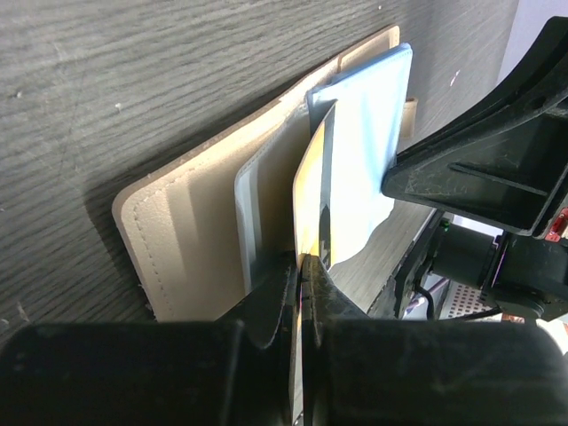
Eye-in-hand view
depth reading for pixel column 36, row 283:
3 inches
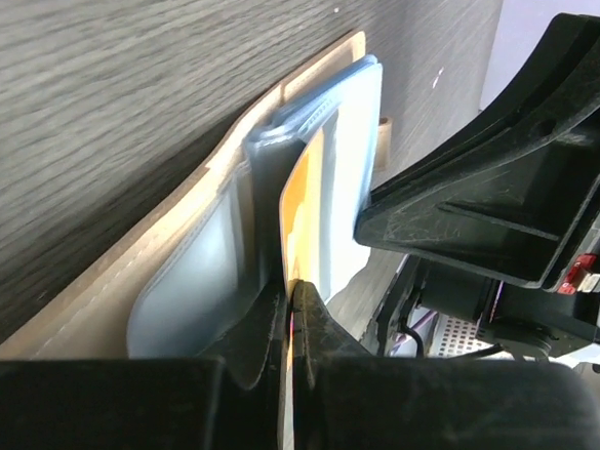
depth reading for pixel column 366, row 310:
12 inches
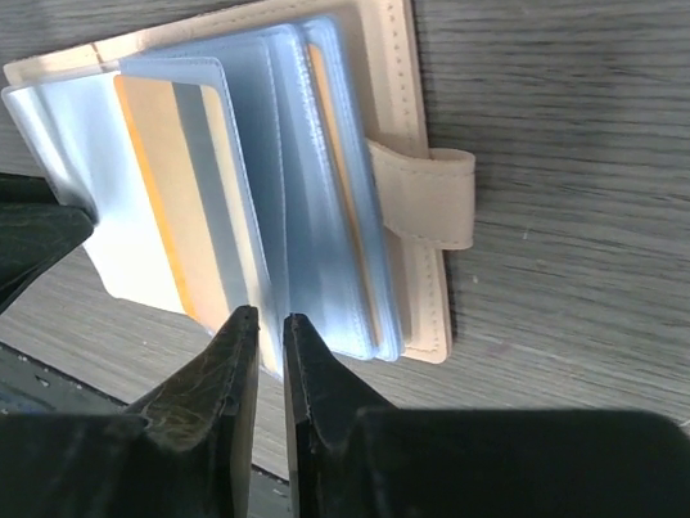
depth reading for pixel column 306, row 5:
5 inches
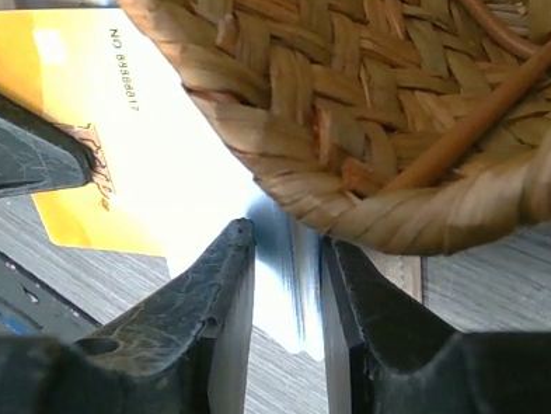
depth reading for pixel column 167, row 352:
3 inches
